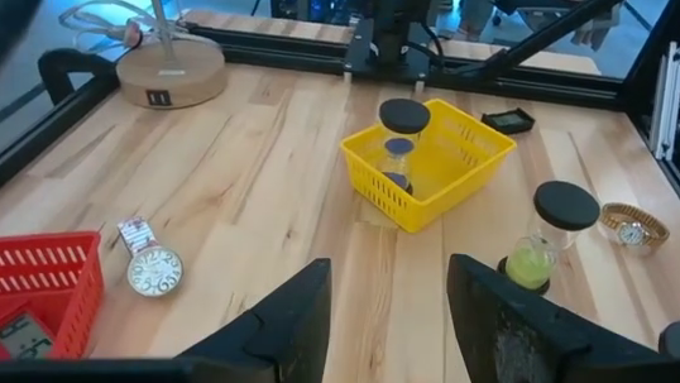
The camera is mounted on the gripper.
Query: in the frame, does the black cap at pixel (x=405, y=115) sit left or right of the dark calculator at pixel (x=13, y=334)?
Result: right
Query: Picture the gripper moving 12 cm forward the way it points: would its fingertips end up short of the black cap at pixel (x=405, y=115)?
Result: yep
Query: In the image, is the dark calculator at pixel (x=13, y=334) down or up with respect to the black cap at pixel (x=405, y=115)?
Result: down
